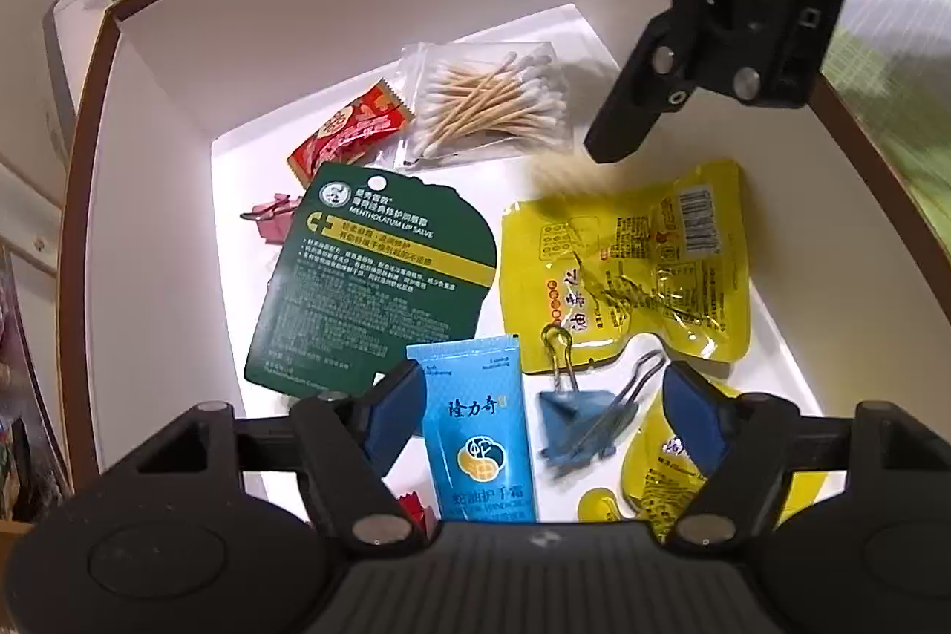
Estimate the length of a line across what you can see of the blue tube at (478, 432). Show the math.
Physical size ≈ 4.0 cm
Edge pixels: (423, 439), (526, 427)
Apparent size = sqrt((526 - 423)^2 + (439 - 427)^2) = 104 px
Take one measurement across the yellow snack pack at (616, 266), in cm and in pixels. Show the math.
Physical size ≈ 10.7 cm
Edge pixels: (499, 271), (749, 262)
Apparent size = sqrt((749 - 499)^2 + (271 - 262)^2) = 250 px
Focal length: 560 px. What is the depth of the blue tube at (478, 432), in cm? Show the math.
Depth = focal length * physical size / apparent size = 560 * 4.0 / 104 = 21.5 cm
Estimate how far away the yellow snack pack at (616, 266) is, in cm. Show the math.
Depth = focal length * physical size / apparent size = 560 * 10.7 / 250 = 24.0 cm
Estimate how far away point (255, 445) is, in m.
0.077
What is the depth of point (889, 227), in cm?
13.5
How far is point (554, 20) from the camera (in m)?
0.317
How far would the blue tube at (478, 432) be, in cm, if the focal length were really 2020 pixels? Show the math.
Depth = focal length * physical size / apparent size = 2020 * 4.0 / 104 = 77.7 cm
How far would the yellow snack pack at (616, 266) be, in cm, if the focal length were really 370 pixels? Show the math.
Depth = focal length * physical size / apparent size = 370 * 10.7 / 250 = 15.8 cm
